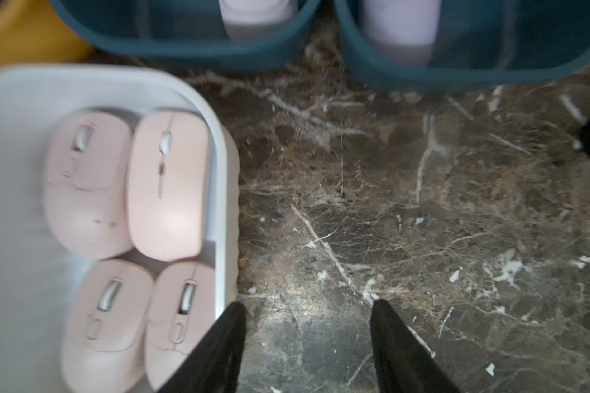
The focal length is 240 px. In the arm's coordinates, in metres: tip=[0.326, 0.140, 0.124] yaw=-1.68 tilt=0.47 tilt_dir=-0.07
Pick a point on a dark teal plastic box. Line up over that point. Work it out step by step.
Dark teal plastic box: at (529, 19)
Going straight down, the gripper lands at: (311, 240)
Gap right in the image: about 0.164 m
Gap up in the image: about 0.164 m
Image right, in the arm's axes = (cos(yaw), sin(yaw)) = (cos(-1.68), sin(-1.68)) = (-0.109, -0.994)
Image up, in the arm's axes = (-sin(yaw), cos(yaw)) = (0.994, -0.109)
Move = gap right * image right + gap up * image up = 0.164 * (-0.109, -0.994) + 0.164 * (0.994, -0.109) = (0.145, -0.181) m
Target = tip + move = (0.326, 0.140) + (0.145, -0.181) = (0.471, -0.041) m
Length of the move = sqrt(0.145^2 + (-0.181)^2) = 0.232 m
Lined up before moving (within 0.02 m)? 0.232 >= 0.02, so no
